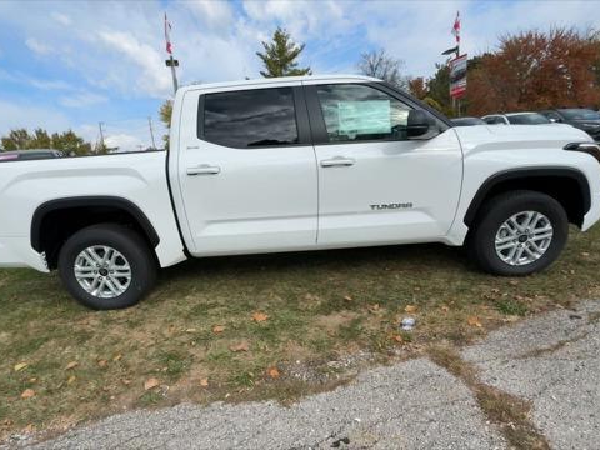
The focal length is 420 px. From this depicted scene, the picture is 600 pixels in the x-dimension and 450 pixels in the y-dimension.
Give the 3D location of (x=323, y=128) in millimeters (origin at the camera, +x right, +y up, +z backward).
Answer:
(188, 797, -3425)

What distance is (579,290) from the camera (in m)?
3.47

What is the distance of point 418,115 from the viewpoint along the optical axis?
337cm

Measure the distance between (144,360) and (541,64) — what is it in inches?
1277

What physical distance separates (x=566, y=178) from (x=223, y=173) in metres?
2.91

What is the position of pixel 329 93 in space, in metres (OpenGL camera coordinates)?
(0.24, 1.11, -3.50)

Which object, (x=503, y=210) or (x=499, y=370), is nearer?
(x=499, y=370)

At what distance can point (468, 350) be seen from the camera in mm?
2730

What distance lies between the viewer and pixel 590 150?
3594mm

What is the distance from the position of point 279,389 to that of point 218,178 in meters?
1.67

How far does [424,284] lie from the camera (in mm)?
3703

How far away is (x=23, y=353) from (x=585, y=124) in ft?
58.1

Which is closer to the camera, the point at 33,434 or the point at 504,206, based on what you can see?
the point at 33,434

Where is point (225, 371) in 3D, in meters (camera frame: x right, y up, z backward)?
(-0.47, -0.93, -2.63)

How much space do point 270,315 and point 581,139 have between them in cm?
301

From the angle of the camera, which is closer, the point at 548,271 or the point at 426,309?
the point at 426,309

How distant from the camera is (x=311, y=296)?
11.8 feet

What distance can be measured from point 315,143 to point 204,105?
0.99 meters

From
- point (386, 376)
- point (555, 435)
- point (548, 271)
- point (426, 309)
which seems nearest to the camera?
point (555, 435)

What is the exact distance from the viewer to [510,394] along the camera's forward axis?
2308 millimetres

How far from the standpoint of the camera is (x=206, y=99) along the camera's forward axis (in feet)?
11.4

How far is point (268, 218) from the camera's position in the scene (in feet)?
11.3

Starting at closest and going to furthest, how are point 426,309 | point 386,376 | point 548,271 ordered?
point 386,376
point 426,309
point 548,271
